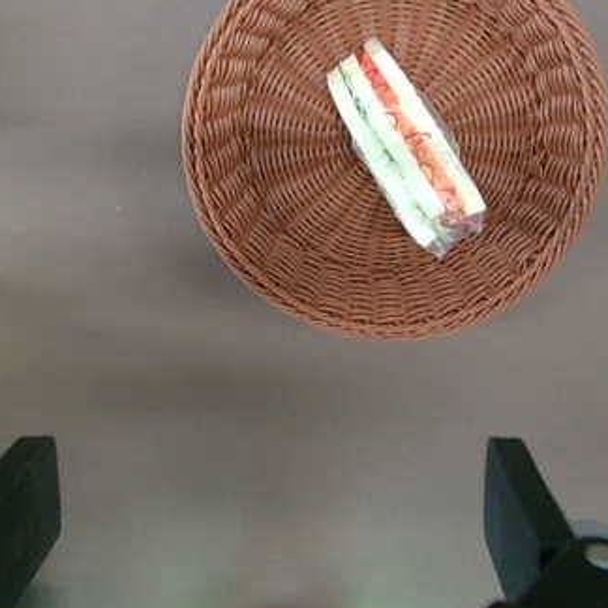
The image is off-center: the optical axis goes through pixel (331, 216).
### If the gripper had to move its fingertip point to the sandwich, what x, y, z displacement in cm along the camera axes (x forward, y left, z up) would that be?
29.7, -5.9, 9.6

